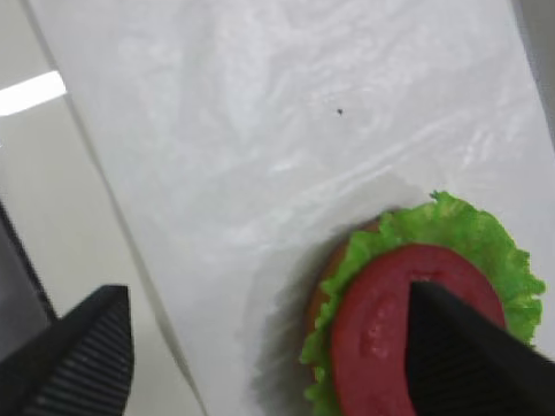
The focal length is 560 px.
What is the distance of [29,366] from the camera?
0.084 metres

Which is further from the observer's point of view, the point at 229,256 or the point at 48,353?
the point at 229,256

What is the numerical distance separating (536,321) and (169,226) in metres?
0.163

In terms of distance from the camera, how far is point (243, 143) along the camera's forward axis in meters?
0.208

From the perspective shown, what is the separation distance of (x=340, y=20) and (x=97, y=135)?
10.5 centimetres

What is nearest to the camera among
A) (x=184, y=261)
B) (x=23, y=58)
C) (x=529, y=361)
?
(x=529, y=361)

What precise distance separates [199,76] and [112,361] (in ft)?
0.393

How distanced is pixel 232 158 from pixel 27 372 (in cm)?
13.3

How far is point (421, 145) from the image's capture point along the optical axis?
243 mm

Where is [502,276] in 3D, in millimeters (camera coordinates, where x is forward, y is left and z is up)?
(239, -94, -28)

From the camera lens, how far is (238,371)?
0.702 feet

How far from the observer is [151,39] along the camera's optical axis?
0.191 metres

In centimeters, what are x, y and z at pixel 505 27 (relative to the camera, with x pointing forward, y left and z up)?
(25.9, -10.4, 8.3)

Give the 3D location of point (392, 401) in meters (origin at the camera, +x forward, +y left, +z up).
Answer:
(0.210, -0.042, -0.071)

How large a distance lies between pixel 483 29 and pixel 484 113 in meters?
0.037

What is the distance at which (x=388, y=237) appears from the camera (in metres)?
0.214

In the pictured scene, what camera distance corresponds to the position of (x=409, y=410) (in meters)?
0.213

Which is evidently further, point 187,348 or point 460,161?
point 460,161

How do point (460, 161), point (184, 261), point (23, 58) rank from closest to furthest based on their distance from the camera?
1. point (23, 58)
2. point (184, 261)
3. point (460, 161)

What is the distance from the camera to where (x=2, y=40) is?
17.1 centimetres

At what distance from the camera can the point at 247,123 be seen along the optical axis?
208 millimetres

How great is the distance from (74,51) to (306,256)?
0.368 ft

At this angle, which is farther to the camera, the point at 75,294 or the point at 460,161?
the point at 460,161
